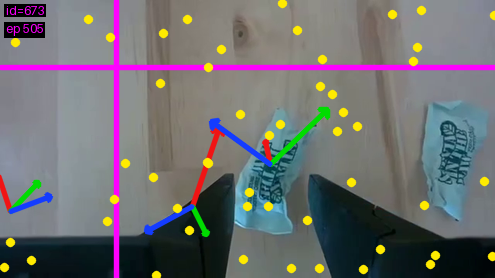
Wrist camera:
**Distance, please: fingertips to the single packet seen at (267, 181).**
about 0.3 centimeters

